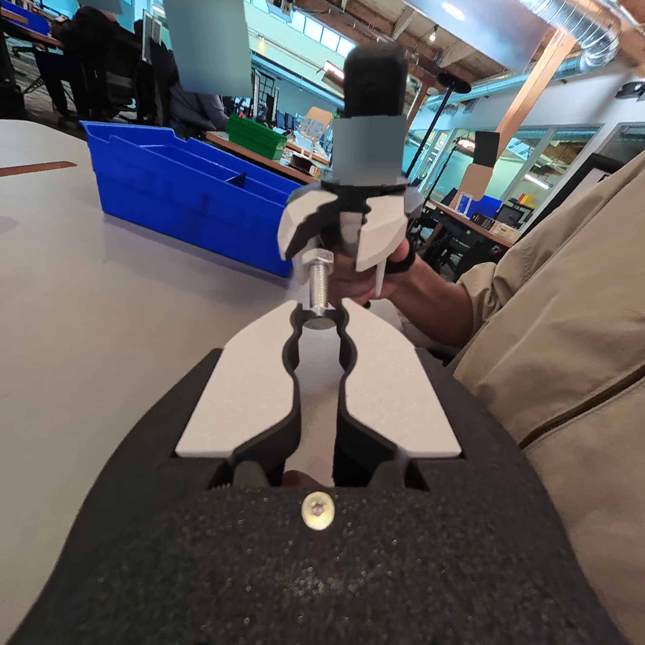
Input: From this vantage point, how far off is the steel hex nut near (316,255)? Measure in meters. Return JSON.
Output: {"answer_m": 0.140}
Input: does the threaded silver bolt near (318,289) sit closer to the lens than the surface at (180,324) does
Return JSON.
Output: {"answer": true}
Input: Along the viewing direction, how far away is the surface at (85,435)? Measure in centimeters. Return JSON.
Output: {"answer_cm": 16.1}
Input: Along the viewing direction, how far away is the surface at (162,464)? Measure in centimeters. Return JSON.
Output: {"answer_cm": 6.0}
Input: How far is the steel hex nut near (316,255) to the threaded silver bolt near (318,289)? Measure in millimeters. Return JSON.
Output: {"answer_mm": 20}
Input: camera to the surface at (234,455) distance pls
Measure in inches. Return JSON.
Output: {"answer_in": 2.4}
